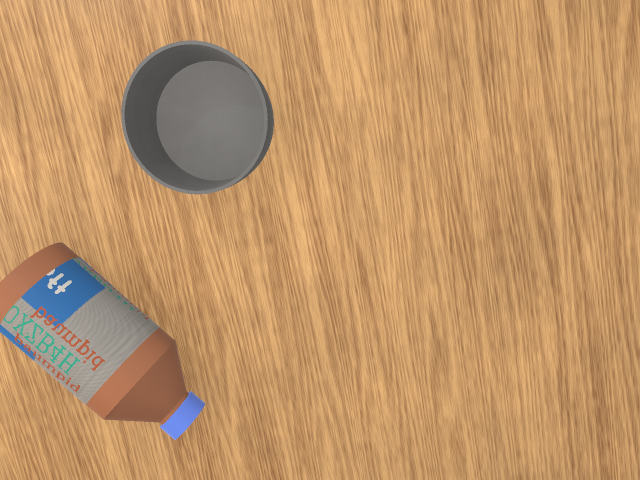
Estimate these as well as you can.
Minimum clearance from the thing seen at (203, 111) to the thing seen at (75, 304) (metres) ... 0.083 m
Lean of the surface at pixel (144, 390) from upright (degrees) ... 47°
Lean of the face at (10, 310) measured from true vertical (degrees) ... 89°
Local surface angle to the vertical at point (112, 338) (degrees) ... 43°
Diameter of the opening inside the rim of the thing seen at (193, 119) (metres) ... 0.083 m
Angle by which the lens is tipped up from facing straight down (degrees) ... 12°
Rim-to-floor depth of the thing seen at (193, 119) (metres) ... 0.039 m
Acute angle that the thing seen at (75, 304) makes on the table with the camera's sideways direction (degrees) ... 42°
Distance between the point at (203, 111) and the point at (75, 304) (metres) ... 0.146 m
